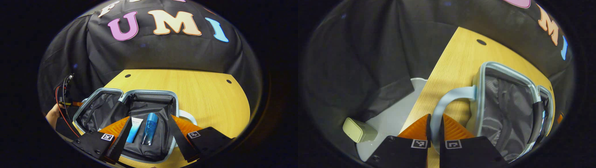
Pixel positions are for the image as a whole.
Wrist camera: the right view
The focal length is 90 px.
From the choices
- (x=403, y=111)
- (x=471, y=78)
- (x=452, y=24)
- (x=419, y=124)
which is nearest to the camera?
(x=419, y=124)

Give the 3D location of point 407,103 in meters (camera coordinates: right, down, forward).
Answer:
(-0.339, 0.196, 0.722)

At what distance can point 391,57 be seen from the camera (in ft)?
1.615

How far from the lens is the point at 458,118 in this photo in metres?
0.173

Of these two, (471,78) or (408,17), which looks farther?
(408,17)

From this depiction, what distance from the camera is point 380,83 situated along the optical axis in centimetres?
52.5

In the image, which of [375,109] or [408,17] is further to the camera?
[375,109]

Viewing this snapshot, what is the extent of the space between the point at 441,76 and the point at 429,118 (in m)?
0.134

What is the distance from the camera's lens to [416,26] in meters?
0.430

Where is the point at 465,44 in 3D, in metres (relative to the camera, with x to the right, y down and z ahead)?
(0.082, -0.184, 0.344)

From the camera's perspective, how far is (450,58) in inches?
10.85

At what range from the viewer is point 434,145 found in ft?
0.313

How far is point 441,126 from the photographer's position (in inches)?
4.10

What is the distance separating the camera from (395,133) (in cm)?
55.7

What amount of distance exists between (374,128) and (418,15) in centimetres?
100.5

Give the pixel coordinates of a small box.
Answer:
(358, 130)

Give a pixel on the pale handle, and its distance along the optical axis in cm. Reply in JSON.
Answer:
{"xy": [444, 102], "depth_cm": 13.9}

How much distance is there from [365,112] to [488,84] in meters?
0.799

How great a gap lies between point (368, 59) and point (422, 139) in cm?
53.3
